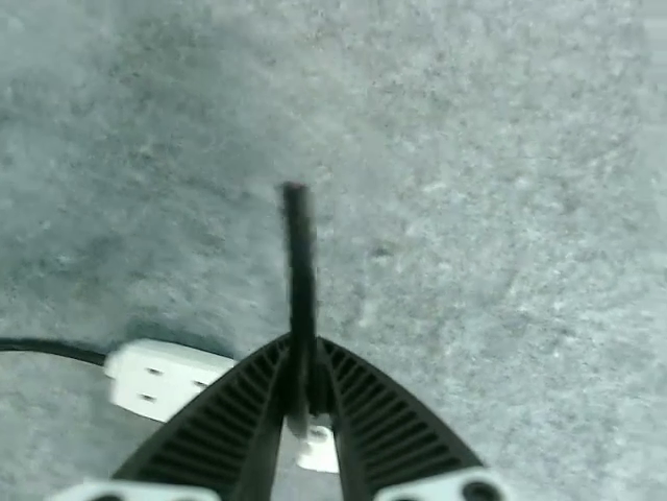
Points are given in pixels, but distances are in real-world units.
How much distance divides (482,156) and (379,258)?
66 mm

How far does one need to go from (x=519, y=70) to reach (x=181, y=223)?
17.2 cm

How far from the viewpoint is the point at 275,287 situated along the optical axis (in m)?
0.22

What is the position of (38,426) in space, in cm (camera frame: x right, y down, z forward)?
(-14.8, 8.4, 22.5)

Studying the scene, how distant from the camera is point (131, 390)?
8.12 inches

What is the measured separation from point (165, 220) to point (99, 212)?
0.104 ft

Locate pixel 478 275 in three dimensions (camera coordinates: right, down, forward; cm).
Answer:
(6.0, 1.1, 21.5)

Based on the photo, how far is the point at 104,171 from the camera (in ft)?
0.73

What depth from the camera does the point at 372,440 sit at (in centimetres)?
8.4

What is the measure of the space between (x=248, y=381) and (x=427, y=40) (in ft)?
0.60

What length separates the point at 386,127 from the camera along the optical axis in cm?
21.8

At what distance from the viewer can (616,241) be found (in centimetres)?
21.3

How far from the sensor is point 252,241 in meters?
0.22

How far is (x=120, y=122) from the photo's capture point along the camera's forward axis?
0.737 ft
